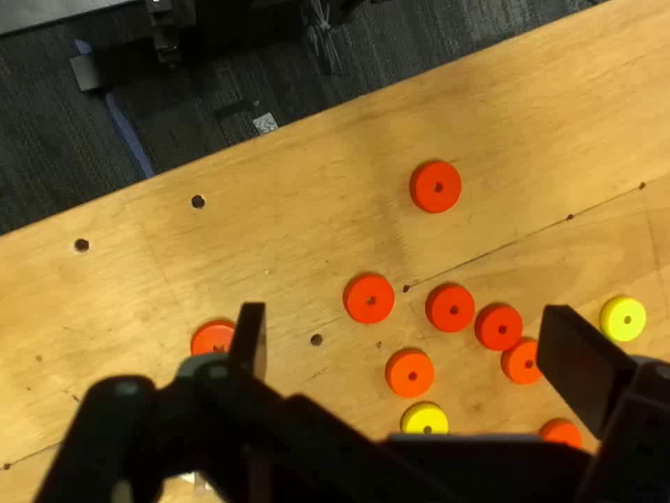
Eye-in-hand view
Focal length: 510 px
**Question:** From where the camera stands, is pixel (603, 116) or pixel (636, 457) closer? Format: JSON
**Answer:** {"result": "pixel (636, 457)"}

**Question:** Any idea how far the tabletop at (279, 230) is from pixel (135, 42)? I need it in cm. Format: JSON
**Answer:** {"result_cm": 90.2}

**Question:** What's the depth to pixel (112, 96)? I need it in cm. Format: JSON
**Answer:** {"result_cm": 109.6}

